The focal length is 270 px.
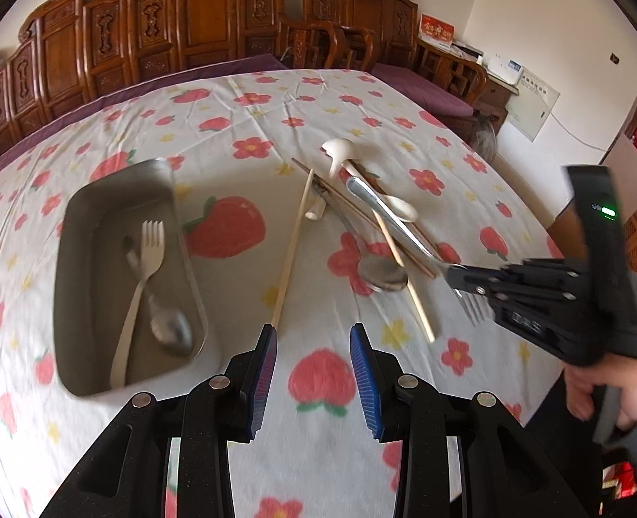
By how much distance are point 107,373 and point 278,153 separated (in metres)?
0.308

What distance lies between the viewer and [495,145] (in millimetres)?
1401

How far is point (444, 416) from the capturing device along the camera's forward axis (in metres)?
0.060

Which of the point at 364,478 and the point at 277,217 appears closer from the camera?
the point at 364,478

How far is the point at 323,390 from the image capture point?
0.176 m

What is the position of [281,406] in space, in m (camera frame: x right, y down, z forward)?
(-0.026, 0.103, 0.166)

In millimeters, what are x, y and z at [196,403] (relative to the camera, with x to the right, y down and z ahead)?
(-36, 42, 64)

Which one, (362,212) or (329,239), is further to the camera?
(362,212)

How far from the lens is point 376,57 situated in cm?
65.5

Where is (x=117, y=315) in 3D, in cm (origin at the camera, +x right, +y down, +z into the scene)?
(-17.2, 4.7, 17.6)

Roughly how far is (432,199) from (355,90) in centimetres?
36.5

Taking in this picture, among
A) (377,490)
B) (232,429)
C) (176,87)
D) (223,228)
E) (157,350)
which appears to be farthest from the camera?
(176,87)

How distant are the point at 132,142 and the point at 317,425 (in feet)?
1.459

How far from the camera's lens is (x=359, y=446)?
0.507 feet

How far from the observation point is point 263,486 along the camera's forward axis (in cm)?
12.9

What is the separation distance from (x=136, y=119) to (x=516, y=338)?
0.664 meters

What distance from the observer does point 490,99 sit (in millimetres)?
1109

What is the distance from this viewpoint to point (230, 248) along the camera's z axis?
0.232 meters

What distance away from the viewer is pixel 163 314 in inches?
6.97

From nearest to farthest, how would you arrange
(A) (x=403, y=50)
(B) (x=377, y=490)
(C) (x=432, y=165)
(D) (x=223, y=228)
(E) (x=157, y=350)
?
1. (B) (x=377, y=490)
2. (E) (x=157, y=350)
3. (D) (x=223, y=228)
4. (C) (x=432, y=165)
5. (A) (x=403, y=50)

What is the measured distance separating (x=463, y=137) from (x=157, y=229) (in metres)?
1.352

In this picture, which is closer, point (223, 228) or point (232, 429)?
point (232, 429)

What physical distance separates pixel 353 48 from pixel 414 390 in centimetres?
103.3
